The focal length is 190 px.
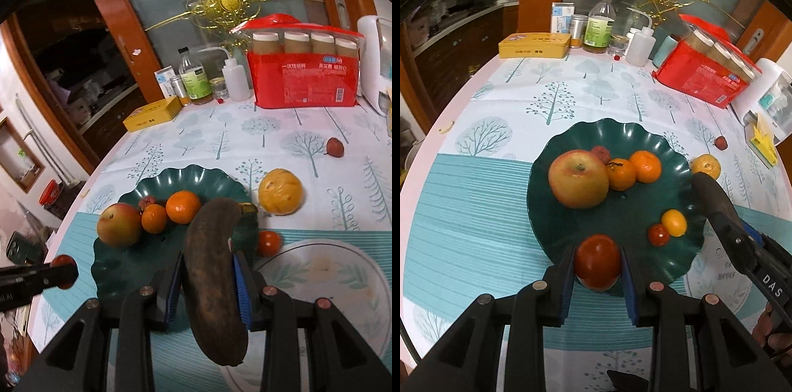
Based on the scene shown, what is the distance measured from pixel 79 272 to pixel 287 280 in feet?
1.09

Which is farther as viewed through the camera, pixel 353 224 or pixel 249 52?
pixel 249 52

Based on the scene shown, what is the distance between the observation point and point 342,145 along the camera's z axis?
0.718ft

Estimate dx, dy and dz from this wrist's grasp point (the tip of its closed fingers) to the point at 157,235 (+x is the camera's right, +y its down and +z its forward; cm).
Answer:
(-6.2, 1.0, 12.3)

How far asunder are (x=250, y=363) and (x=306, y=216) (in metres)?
0.18

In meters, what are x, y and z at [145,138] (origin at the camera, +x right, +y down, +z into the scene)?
(-0.148, -0.165, 0.501)

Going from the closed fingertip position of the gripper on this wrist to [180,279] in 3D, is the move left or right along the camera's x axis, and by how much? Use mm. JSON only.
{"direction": "left", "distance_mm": 19}

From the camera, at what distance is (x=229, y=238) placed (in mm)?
122

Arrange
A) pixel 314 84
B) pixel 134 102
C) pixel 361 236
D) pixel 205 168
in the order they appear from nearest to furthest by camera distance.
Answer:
pixel 361 236, pixel 205 168, pixel 314 84, pixel 134 102

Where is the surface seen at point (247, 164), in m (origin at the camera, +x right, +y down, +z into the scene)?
(0.083, -0.051, 0.289)

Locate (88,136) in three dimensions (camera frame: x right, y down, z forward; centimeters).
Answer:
(-79.1, -44.7, 113.1)

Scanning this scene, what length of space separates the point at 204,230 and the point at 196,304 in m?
0.05

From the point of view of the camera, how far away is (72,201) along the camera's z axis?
115.3cm

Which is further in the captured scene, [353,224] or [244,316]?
[353,224]

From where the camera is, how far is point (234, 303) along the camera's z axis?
0.277ft

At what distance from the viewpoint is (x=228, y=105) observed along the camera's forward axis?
1.538ft

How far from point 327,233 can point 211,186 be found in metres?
0.17

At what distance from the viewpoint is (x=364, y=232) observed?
15.0cm

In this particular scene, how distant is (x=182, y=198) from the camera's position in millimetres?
228

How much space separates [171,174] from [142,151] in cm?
19.6

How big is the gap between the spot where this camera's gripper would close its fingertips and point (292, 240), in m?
0.12

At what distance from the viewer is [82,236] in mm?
326

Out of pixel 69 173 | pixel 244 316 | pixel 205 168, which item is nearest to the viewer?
pixel 244 316

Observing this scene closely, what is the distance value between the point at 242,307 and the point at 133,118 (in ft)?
1.99

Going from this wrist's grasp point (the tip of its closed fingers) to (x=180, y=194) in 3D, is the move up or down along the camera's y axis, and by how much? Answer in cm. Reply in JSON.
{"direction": "up", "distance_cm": 4.7}

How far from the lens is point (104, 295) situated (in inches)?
7.63
